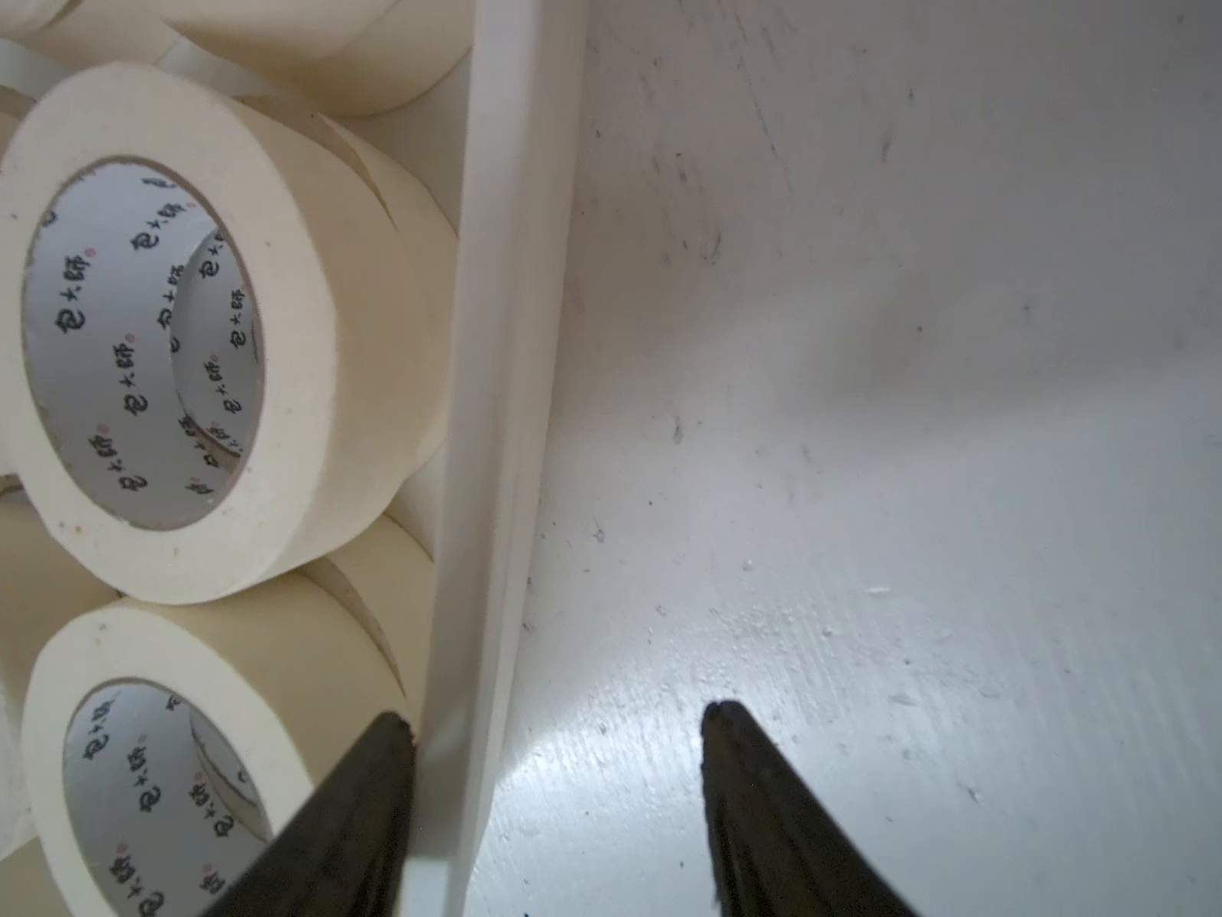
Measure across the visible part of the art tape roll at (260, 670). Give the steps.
True span ≈ 10.7 cm
Edge pixels: (45, 853), (319, 589)
Apparent span = √((319 − 45)² + (853 − 589)²) = 380 px
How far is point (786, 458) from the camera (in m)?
0.148
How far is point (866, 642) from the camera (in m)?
0.147
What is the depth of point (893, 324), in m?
0.136
